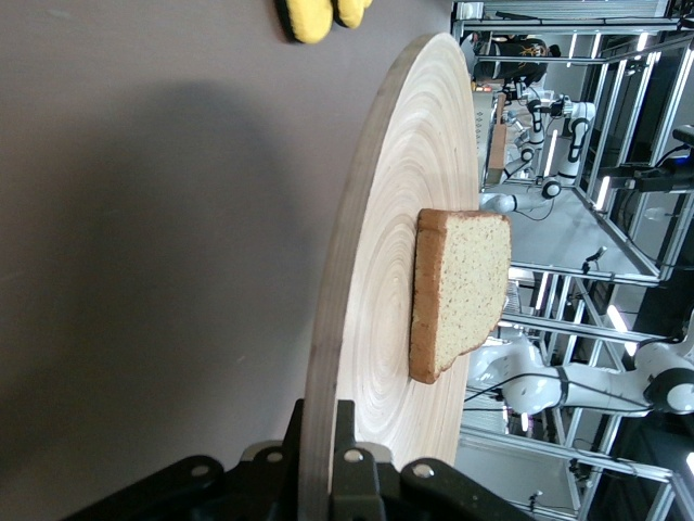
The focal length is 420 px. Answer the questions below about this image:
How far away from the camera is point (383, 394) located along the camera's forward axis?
0.710 feet

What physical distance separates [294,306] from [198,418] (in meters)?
0.159

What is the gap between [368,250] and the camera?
7.13 inches

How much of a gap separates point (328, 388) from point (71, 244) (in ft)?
0.437

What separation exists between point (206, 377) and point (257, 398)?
3.65 inches

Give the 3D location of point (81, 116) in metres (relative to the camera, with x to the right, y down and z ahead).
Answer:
(-0.110, -0.061, 0.170)

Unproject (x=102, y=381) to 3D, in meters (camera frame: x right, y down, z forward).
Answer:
(-0.118, 0.055, 0.198)

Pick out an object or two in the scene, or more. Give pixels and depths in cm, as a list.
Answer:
- bread (461, 288): 25.3 cm
- plate (378, 250): 19.2 cm

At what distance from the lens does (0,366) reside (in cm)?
15.2

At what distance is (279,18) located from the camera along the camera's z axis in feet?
1.043

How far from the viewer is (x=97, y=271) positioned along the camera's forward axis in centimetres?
18.7

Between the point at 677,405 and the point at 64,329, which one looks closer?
the point at 64,329

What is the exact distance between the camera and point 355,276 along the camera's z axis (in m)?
0.116

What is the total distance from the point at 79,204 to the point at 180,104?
0.083 meters

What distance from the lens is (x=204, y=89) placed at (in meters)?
0.243

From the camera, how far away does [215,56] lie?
0.250m

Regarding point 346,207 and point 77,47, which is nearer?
point 346,207

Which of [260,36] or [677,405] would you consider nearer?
[260,36]
